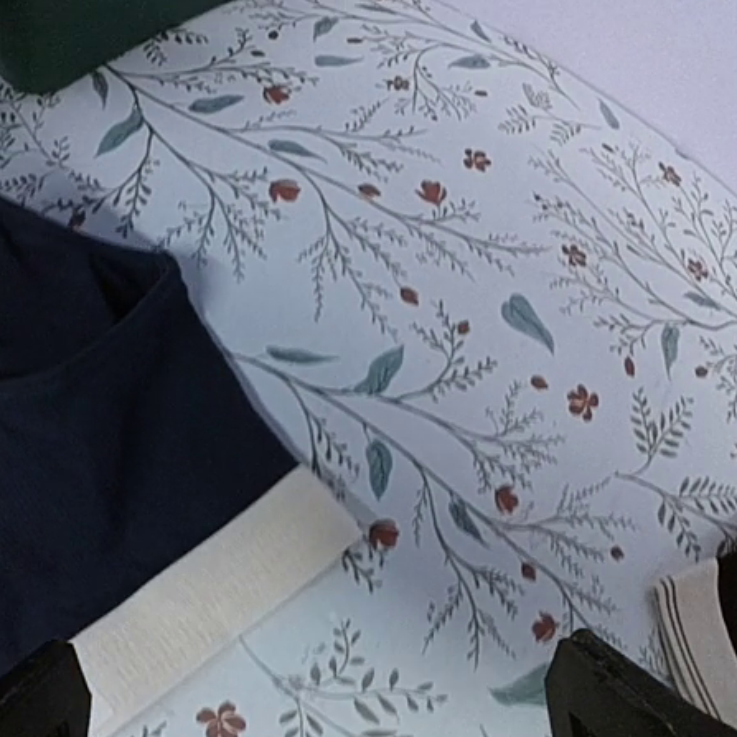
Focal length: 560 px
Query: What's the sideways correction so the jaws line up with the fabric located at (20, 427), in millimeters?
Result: left: 113 millimeters
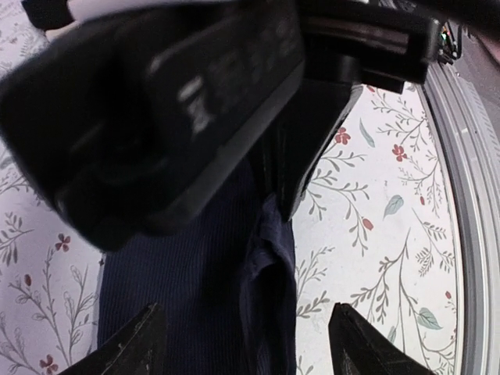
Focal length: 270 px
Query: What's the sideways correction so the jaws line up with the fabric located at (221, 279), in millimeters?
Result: left: 16 millimeters
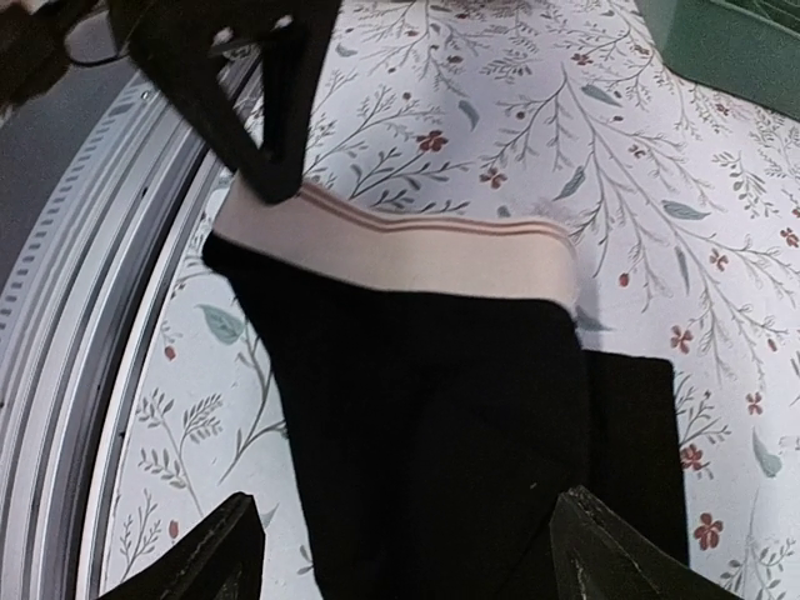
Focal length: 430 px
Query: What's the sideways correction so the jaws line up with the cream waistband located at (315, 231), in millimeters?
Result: left: 35 millimeters
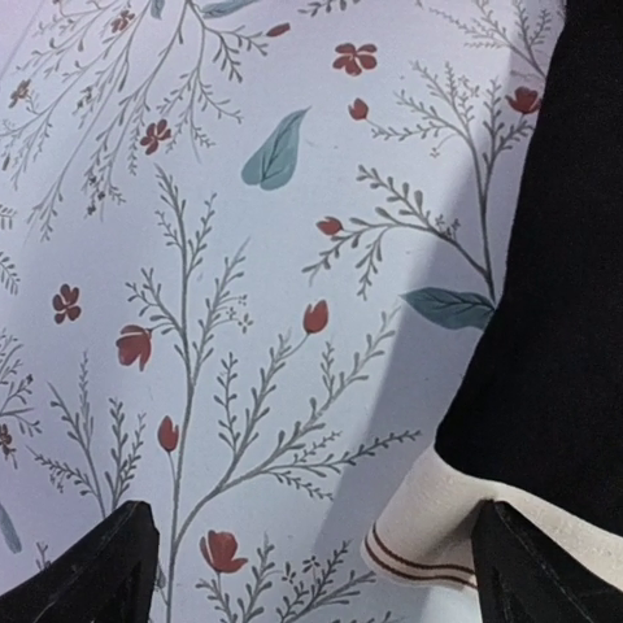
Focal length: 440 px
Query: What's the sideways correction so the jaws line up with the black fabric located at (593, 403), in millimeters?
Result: right: 69 millimeters
